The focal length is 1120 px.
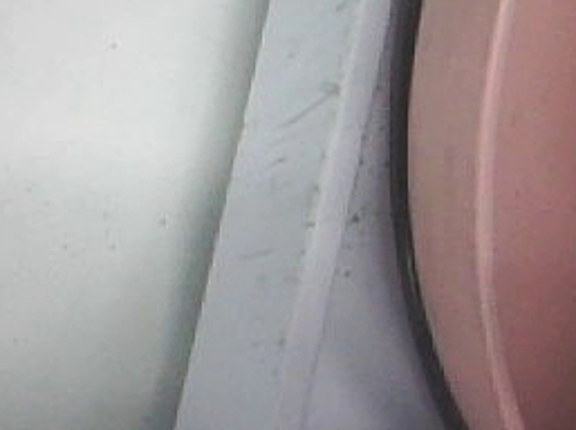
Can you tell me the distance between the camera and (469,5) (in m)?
0.162

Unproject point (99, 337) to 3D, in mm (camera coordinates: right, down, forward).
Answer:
(-38, 24, 234)

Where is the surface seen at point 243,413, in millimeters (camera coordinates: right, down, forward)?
(-6, 28, 166)

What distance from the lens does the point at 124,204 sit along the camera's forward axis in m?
0.230

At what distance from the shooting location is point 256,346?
16.8 centimetres

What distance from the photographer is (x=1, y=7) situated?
0.675ft

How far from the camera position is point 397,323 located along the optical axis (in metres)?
0.217

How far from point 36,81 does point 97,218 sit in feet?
0.101

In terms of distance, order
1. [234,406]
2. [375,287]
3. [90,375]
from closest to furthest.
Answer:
[234,406] → [375,287] → [90,375]

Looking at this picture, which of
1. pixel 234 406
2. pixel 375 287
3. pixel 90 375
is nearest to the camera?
pixel 234 406

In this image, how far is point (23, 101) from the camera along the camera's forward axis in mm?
213

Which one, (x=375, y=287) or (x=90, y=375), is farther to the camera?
(x=90, y=375)

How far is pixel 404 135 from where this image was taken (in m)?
0.202

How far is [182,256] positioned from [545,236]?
0.076 meters

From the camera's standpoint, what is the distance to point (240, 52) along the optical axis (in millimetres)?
237

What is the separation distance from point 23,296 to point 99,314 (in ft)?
0.056

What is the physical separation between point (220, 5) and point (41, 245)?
0.060 m

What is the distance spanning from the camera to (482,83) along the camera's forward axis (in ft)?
0.515

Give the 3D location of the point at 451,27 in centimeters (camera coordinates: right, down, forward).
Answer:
(2.5, -2.8, 16.7)

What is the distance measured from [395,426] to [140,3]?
0.096 meters

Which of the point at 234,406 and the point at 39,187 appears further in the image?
the point at 39,187
